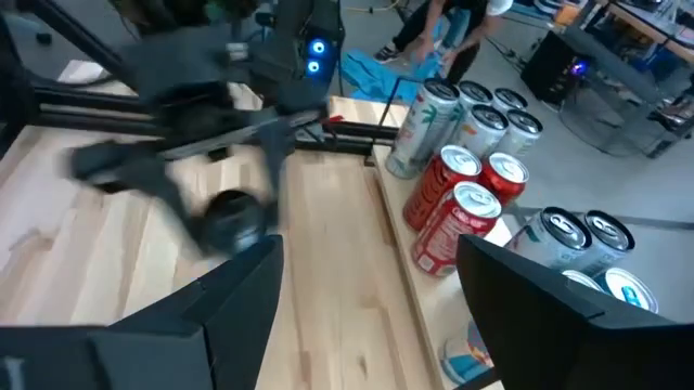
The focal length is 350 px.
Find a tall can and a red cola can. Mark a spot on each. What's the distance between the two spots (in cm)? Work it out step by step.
Tall can: at (524, 131), depth ≈ 47.5 cm
Red cola can: at (453, 167), depth ≈ 42.7 cm
Gap in the image plane ≈ 12.2 cm
Depth gap = 47.5 − 42.7 = 4.8 cm
Total distance = √(gap in the image plane² + depth gap²) = √(12.2² + 4.8²) = 13.1 cm
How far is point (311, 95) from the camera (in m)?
0.256
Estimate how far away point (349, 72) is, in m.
2.660
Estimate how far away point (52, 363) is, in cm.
3.4
